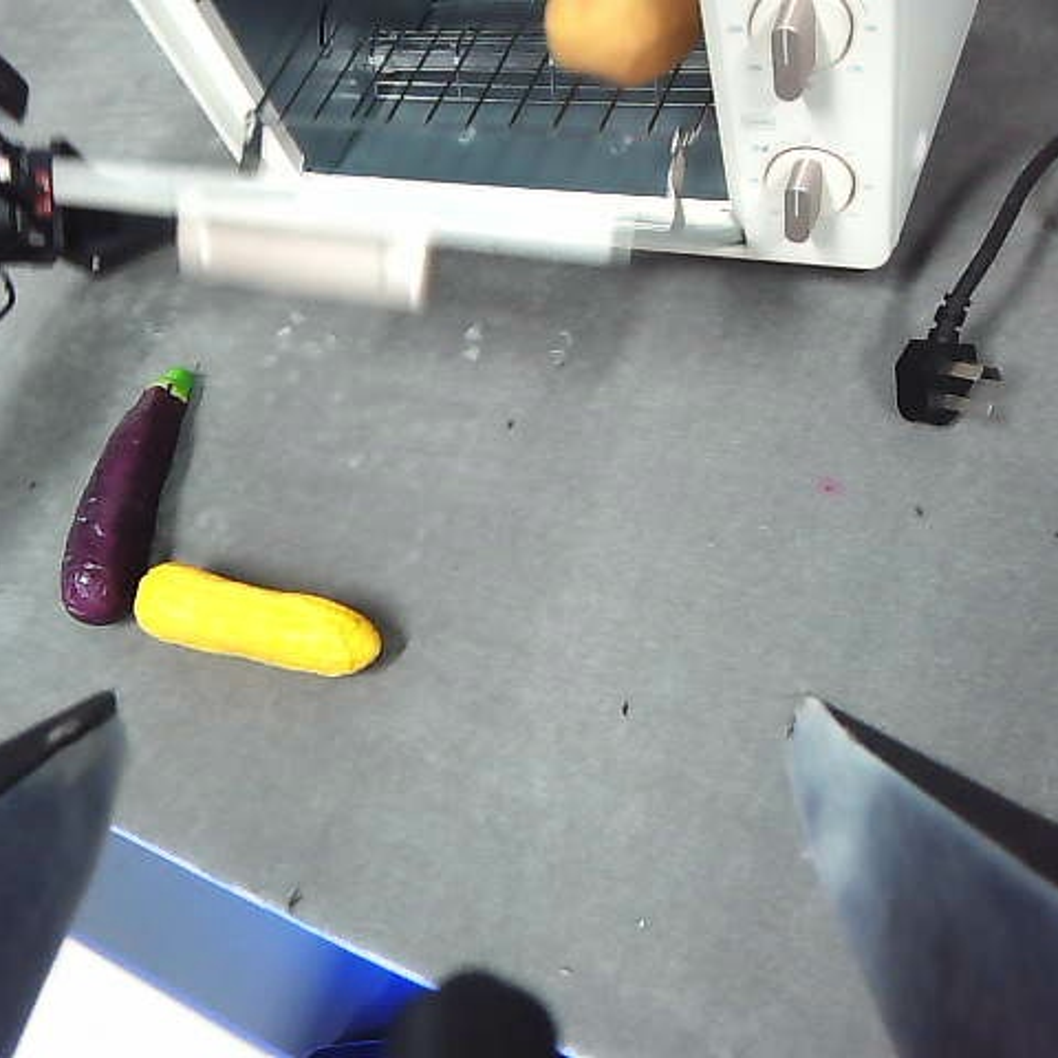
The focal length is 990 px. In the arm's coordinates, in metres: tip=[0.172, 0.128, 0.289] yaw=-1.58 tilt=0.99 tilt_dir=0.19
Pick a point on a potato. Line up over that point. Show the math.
Potato: pixel (624, 42)
Spot straight below the gripper: (674, 1016)
Offset right in the picture: about 0.034 m (measured parallel to the ground, though from here the point appears left of the landing spot)
Offset up in the picture: about 0.314 m
Picture right, in the arm's axes = (cos(yaw), sin(yaw)) = (cos(-1.58), sin(-1.58)) = (-0.009, -1.000)
Picture up, in the arm's axes = (-sin(yaw), cos(yaw)) = (1.000, -0.009)
Move = offset right * picture right + offset up * picture up = 0.034 * (-0.009, -1.000) + 0.314 * (1.000, -0.009) = (0.314, -0.037) m
New position = tip + move = (0.172, 0.128) + (0.314, -0.037) = (0.486, 0.091) m
Length of the move = sqrt(0.314^2 + (-0.037)^2) = 0.316 m
Already lined up (within 0.02 m)? 0.316 >= 0.02, so no
